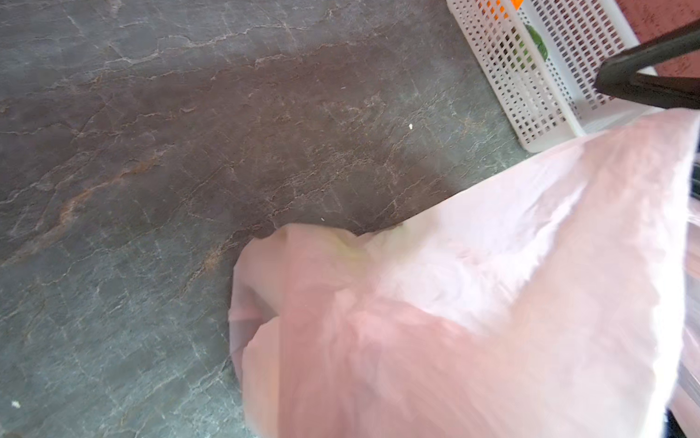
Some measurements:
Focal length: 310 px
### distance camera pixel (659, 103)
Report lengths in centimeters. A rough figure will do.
13

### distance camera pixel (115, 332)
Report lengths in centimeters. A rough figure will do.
27

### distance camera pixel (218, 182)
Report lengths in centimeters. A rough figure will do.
32

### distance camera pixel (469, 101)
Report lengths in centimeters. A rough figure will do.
45

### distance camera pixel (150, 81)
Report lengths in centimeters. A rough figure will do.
32

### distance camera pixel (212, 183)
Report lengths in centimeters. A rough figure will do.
31

